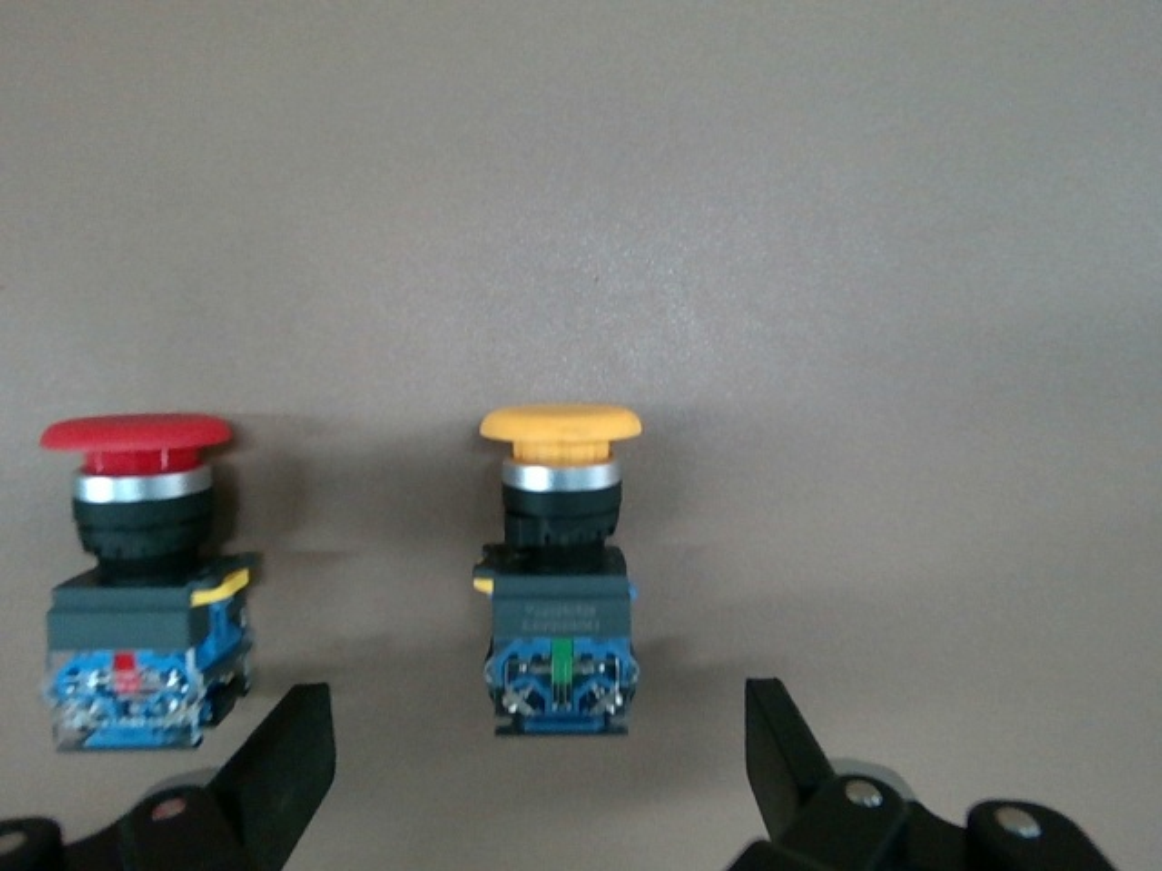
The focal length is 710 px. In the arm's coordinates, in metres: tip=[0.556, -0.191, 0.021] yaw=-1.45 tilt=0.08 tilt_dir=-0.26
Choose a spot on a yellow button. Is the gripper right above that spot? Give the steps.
Yellow button: at (560, 579)
Going straight down, the gripper lands at: (539, 681)
Error right in the image ≈ 0.005 m
Error up in the image ≈ 0.025 m
Image right, in the arm's axes = (cos(yaw), sin(yaw)) = (cos(-1.45), sin(-1.45)) = (0.121, -0.993)
Image up, in the arm's axes = (-sin(yaw), cos(yaw)) = (0.993, 0.121)
Move = error right × image right + error up × image up = 0.005 × (0.121, -0.993) + 0.025 × (0.993, 0.121) = (0.025, -0.002) m
Target = tip + move = (0.556, -0.191) + (0.025, -0.002) = (0.581, -0.193) m
Length of the move = √(0.025² + (-0.002)²) = 0.025 m
Lined up (within 0.02 m)? 0.025 ≥ 0.02, so no
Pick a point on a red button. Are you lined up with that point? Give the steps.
Red button: at (142, 579)
Going straight down, the gripper lands at: (539, 681)
Error right in the image ≈ -0.095 m
Error up in the image ≈ 0.027 m
Image right, in the arm's axes = (cos(yaw), sin(yaw)) = (cos(-1.45), sin(-1.45)) = (0.121, -0.993)
Image up, in the arm's axes = (-sin(yaw), cos(yaw)) = (0.993, 0.121)
Move = error right × image right + error up × image up = -0.095 × (0.121, -0.993) + 0.027 × (0.993, 0.121) = (0.015, 0.098) m
Target = tip + move = (0.556, -0.191) + (0.015, 0.098) = (0.571, -0.093) m
Length of the move = √(0.015² + 0.098²) = 0.099 m
Lined up (within 0.02 m)? 0.099 ≥ 0.02, so no
